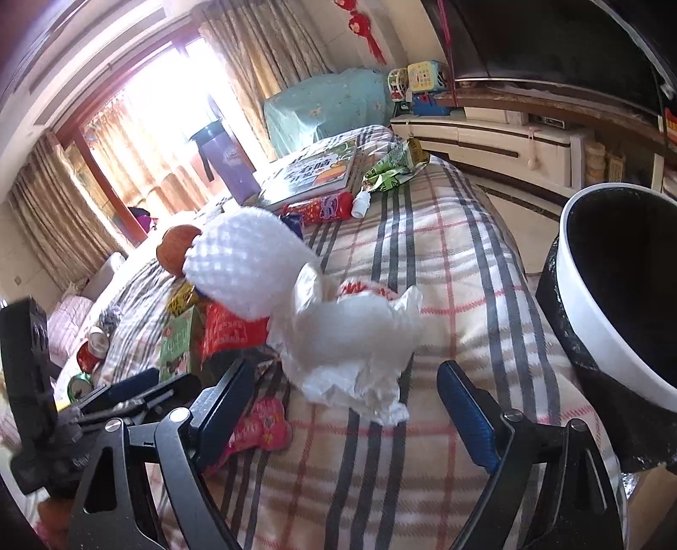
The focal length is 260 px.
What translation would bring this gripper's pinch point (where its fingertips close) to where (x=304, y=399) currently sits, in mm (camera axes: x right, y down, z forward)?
(-24, 28, 16)

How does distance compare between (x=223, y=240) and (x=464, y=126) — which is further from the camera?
(x=464, y=126)

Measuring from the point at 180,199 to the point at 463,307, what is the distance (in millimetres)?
3921

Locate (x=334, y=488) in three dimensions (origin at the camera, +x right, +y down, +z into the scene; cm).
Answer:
(-0.5, 9.8, 10.3)

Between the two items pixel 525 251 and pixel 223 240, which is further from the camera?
pixel 525 251

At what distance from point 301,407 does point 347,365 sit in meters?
0.05

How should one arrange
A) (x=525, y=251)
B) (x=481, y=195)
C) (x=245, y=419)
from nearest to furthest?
(x=245, y=419)
(x=481, y=195)
(x=525, y=251)

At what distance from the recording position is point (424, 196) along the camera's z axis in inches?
9.18

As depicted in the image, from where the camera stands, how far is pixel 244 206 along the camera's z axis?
0.44 meters

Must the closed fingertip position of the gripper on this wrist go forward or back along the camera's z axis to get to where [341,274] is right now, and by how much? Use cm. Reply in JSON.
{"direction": "forward", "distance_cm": 7.5}

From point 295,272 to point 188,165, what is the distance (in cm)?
381.7

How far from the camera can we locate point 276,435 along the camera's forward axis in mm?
129

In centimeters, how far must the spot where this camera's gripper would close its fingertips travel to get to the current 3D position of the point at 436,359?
4.9

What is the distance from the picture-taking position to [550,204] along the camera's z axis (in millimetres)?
788

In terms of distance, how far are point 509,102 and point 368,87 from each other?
1.00 metres

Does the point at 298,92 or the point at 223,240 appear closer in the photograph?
the point at 223,240

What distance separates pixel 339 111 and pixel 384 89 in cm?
33.6

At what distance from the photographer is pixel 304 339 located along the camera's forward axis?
11.8cm

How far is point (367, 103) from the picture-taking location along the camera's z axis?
134.3 cm

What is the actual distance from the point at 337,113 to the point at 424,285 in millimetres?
1644

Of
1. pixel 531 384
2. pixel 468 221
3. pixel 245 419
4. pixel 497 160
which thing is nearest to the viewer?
pixel 531 384

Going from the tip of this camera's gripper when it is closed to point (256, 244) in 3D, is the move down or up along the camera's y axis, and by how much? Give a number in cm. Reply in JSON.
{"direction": "up", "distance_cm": 6.0}

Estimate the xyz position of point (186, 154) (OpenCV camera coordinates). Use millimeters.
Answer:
(-2138, -1862, 2716)

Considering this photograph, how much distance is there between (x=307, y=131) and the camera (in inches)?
56.43

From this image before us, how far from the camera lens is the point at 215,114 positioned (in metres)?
1.78

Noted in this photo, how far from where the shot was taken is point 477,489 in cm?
7.6

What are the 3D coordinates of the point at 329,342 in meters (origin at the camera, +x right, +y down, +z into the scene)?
(-0.006, 0.023, 0.116)
